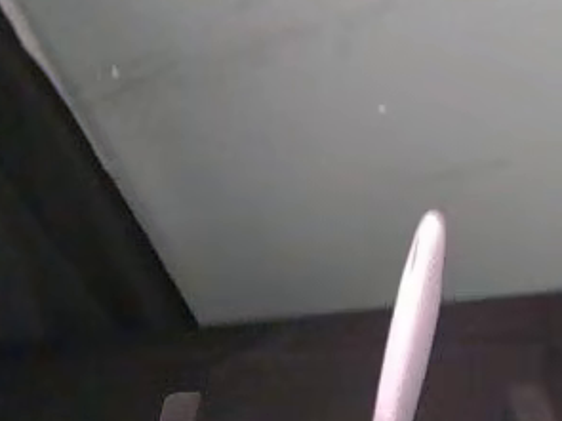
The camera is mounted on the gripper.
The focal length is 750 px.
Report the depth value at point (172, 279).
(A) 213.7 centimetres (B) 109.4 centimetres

(B)

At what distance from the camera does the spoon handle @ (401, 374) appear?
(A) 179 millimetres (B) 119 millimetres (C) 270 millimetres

(A)

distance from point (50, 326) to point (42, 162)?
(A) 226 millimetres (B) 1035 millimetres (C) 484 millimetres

(A)

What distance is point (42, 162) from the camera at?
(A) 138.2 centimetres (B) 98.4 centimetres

(B)

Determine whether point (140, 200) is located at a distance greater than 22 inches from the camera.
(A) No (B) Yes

(B)

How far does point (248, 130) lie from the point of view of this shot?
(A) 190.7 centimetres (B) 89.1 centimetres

(B)

